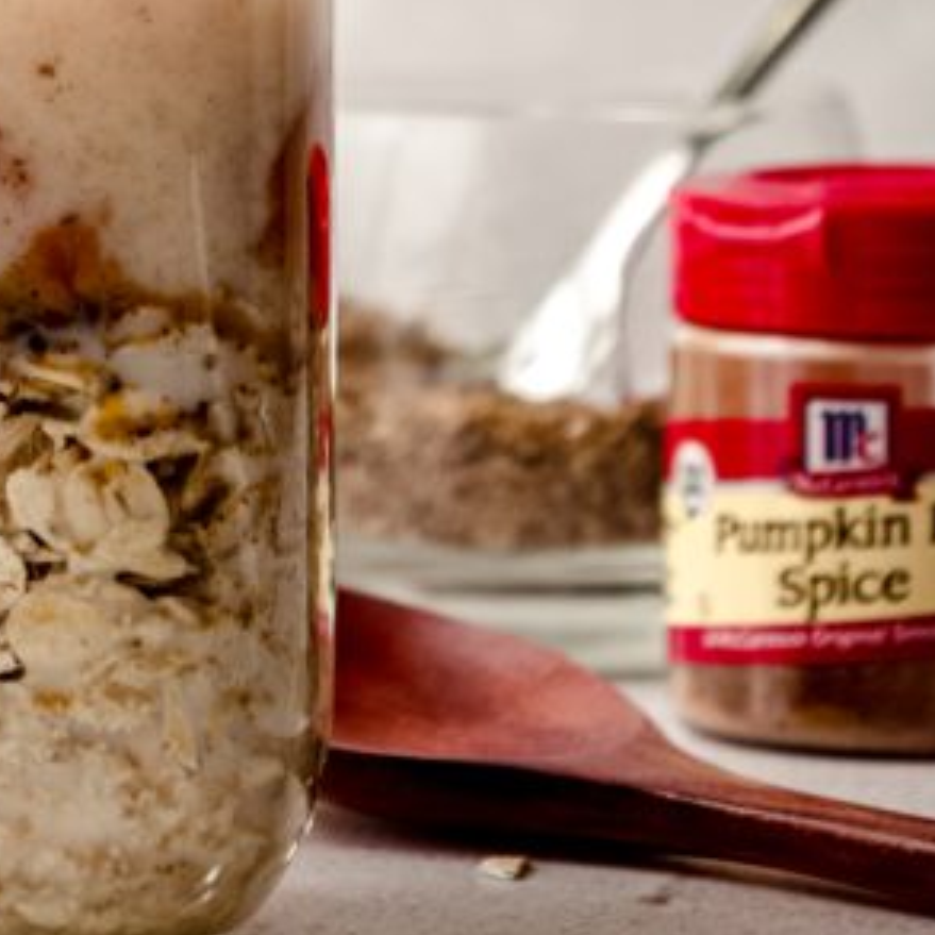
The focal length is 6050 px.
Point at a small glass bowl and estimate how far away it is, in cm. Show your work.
Pixel: (451, 343)
Edges: (477, 617), (553, 106)
Span in the image = sqrt((553 - 477)**2 + (617 - 106)**2) = 517 px
Actual span ~ 5.3 cm
Distance from the camera = focal length * actual span / span in the image = 6050 * 5.3 / 517 = 62.0 cm
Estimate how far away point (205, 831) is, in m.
0.47
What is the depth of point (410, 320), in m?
0.62
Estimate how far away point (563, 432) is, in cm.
61.0
